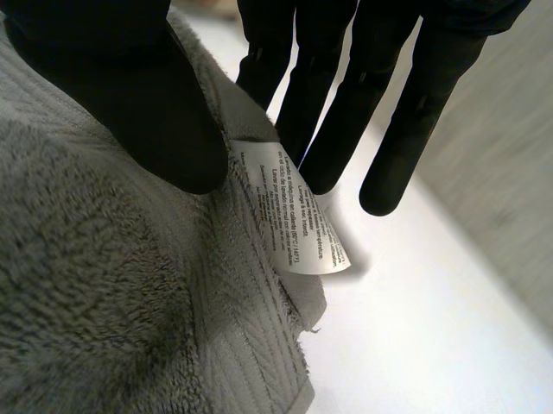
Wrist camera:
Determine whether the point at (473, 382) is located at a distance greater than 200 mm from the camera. yes
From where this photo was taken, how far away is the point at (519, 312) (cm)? around 55.9 cm
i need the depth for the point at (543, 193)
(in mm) around 539 mm
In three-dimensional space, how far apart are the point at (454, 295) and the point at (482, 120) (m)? around 0.322 m
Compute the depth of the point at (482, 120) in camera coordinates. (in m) around 0.584 m
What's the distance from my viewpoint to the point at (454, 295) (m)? around 0.450 m
